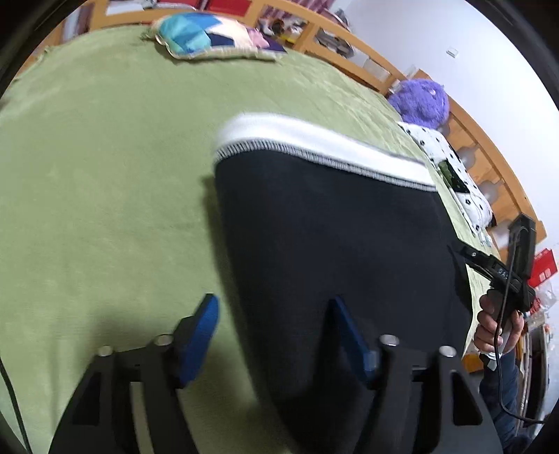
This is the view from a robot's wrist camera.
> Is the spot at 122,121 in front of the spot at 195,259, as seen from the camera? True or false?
False.
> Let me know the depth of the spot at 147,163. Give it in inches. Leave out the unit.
6.4
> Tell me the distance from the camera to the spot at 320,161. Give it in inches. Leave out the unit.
6.3
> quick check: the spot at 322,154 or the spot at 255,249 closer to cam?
spot at 255,249
